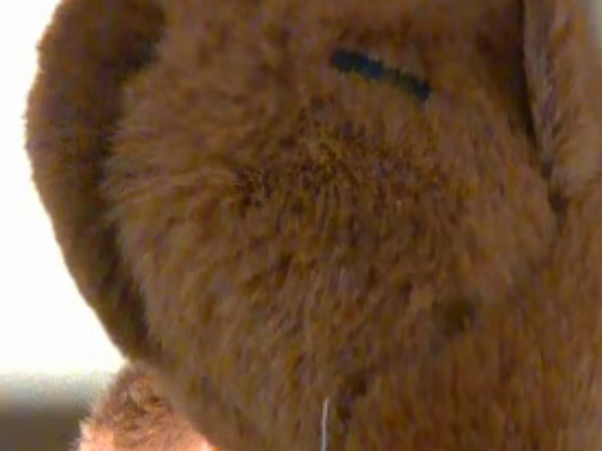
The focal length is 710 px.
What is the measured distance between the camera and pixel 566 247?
0.217 ft

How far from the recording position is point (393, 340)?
0.217 feet

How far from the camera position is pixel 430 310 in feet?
0.21

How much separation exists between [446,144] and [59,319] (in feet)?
0.40

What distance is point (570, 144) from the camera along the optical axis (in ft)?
0.22

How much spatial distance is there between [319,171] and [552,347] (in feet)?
0.09

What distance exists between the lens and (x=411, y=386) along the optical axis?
65 mm

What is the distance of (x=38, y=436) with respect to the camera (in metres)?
0.18

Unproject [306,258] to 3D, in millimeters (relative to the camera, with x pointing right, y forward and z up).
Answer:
(1, 69, -3)

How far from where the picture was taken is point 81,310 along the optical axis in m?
0.17

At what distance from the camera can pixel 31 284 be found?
166 millimetres

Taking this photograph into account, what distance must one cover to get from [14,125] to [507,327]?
0.402ft

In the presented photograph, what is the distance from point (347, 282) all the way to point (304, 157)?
13 mm

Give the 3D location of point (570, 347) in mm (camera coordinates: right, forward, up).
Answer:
(26, 63, -12)

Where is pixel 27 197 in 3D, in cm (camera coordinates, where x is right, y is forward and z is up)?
(-5.5, 16.0, 0.5)

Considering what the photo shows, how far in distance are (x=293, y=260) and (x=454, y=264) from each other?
16 mm

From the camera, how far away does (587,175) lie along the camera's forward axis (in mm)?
68
